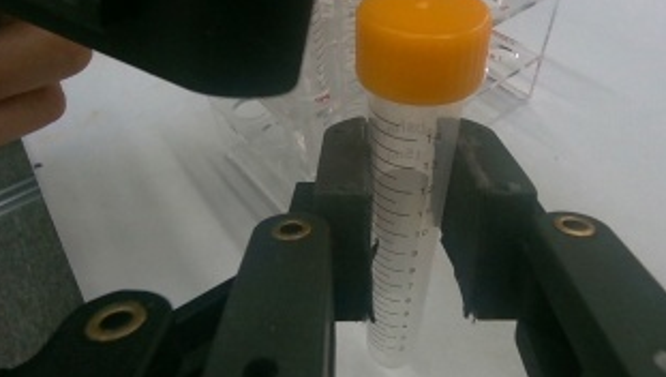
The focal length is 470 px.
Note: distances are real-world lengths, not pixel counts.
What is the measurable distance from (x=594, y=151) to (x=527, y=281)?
0.617 feet

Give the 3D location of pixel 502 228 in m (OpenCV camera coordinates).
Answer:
(0.027, 0.006, 0.071)

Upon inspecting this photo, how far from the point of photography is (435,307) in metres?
0.181

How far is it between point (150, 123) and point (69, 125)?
0.047 metres

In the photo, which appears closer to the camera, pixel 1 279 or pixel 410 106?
pixel 410 106

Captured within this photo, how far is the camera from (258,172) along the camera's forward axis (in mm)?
236

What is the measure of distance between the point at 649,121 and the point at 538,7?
0.133 metres

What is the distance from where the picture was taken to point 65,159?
0.834 ft

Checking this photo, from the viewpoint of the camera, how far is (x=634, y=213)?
20.0cm

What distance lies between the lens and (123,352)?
2.08 inches

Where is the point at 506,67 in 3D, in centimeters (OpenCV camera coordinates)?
(8.9, -6.2, 23.0)

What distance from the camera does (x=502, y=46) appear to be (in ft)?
0.800

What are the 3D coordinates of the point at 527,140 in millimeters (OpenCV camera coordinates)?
(103, -25, 236)

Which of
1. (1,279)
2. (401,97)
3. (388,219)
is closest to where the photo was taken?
(401,97)

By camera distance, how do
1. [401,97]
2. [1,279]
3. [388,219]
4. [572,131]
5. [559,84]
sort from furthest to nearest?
[1,279] → [559,84] → [572,131] → [388,219] → [401,97]

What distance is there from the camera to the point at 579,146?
0.230 metres

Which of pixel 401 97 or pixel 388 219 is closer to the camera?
pixel 401 97

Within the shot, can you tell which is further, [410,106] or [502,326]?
[502,326]

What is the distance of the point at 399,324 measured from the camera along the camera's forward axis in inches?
4.71

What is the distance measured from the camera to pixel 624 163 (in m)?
0.221

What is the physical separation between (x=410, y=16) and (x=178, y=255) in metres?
0.175

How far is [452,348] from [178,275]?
0.374 ft
